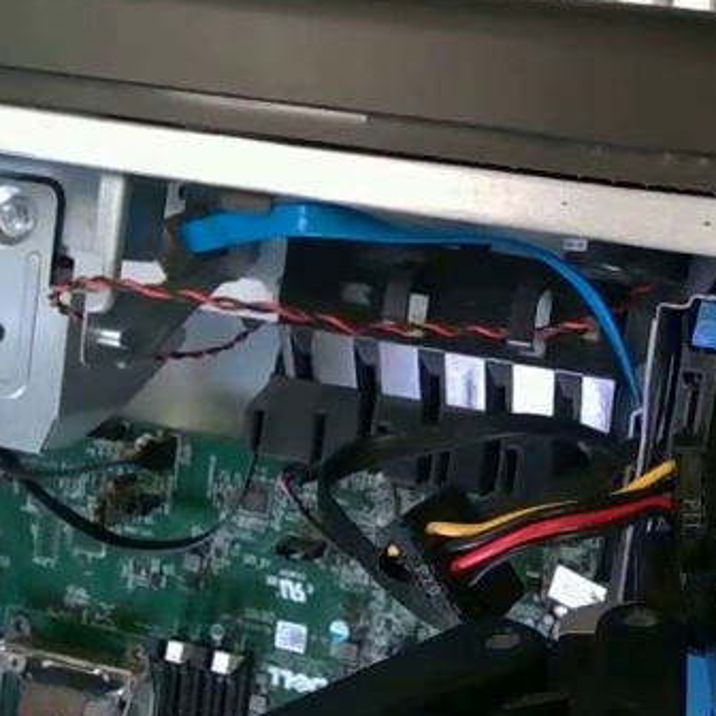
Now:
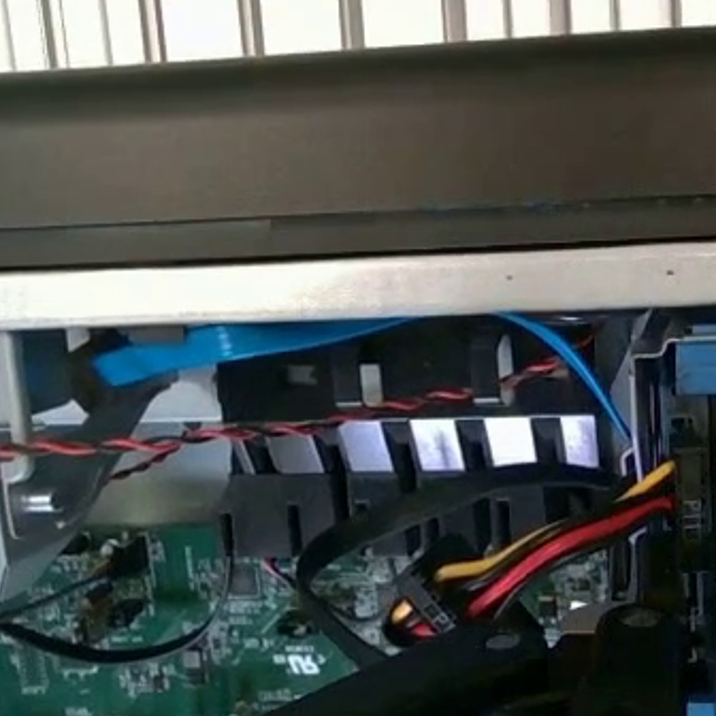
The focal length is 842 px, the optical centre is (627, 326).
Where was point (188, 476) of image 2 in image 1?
[227, 388]
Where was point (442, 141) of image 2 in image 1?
[530, 73]
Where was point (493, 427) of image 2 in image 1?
[519, 374]
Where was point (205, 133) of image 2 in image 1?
[329, 31]
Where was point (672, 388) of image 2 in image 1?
[689, 341]
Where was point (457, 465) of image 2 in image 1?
[478, 404]
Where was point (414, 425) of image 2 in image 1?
[448, 358]
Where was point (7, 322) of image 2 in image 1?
[124, 166]
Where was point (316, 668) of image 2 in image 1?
[303, 596]
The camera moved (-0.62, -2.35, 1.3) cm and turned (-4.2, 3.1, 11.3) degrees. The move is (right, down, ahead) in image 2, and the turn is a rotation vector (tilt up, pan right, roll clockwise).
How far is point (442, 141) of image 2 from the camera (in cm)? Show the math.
Match in image 1: (530, 73)
Lens distortion: small
With the camera's turn undone = (530, 73) rotated by (4.2, -3.1, -11.3) degrees = (425, 31)
Disparity in y = 31 − 141 = -110 px
Pixels from centre = 31 − 326 = -295 px
Depth = (focal length × move down − pixels from centre × move ahead) / disparity = (842 × (-2.35) − (-295) × 1.3) / (-110) = (-1978.7 − (-383.5)) / (-110) = -1595.2 / (-110) = 14.5 cm
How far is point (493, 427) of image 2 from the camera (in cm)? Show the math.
Match in image 1: (519, 374)
Lens distortion: small
With the camera's turn undone = (519, 374) rotated by (4.2, -3.1, -11.3) degrees = (478, 338)
Disparity in y = 338 − 427 = -89 px
Pixels from centre = 338 − 326 = 12 px
Depth = (focal length × move down − pixels from centre × move ahead) / disparity = (842 × (-2.35) − 12 × 1.3) / (-89) = (-1978.7 − 15.6) / (-89) = -1994.3 / (-89) = 22.4 cm
